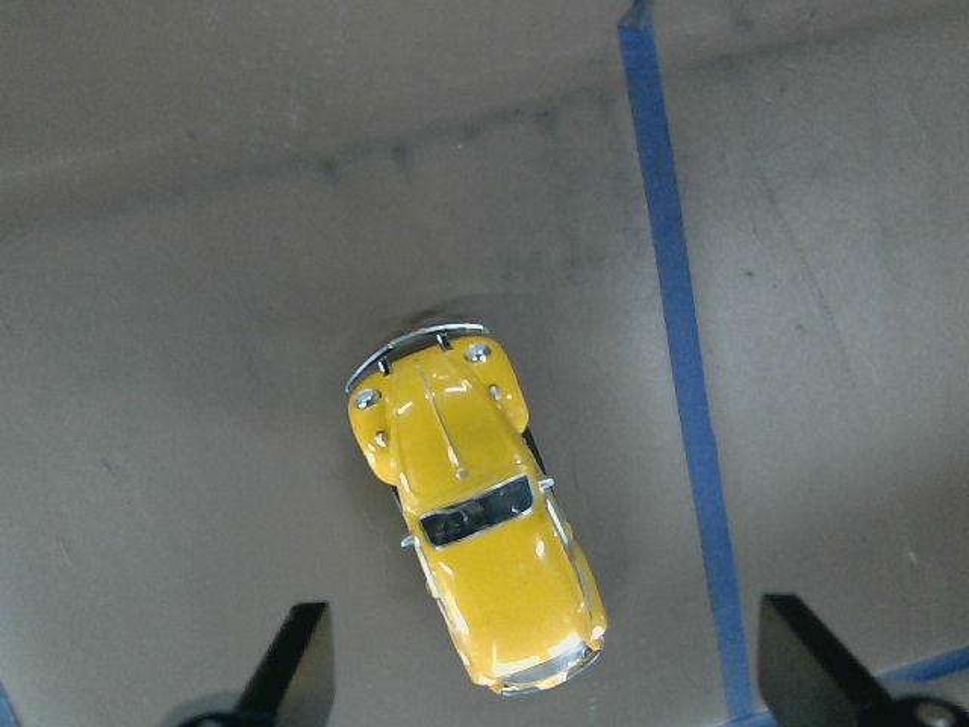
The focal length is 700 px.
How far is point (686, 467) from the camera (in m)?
0.232
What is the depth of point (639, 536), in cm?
23.5
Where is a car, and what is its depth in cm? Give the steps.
Location: (435, 405)
Endpoints: (406, 336), (548, 689)
Apparent span = √((548 − 406)² + (689 − 336)²) = 380 px
Real span ≈ 10.8 cm
Distance = focal length × real span / apparent span = 700 × 10.8 / 380 = 19.9 cm
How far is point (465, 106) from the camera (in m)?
0.193
